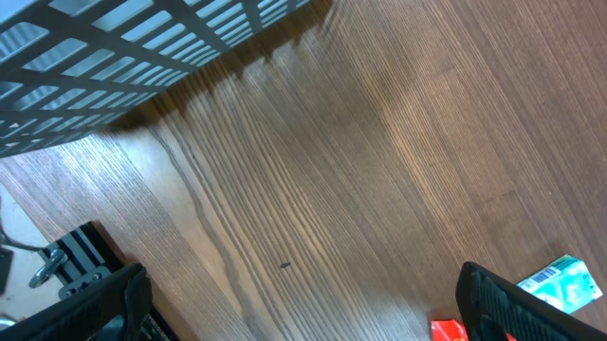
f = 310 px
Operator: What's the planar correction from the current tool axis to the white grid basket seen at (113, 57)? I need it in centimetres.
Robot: 10.2 to the left, 5.5 up
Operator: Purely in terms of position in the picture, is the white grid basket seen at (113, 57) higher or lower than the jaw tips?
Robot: higher
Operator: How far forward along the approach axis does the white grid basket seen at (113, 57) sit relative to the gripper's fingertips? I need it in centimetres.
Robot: 10.3
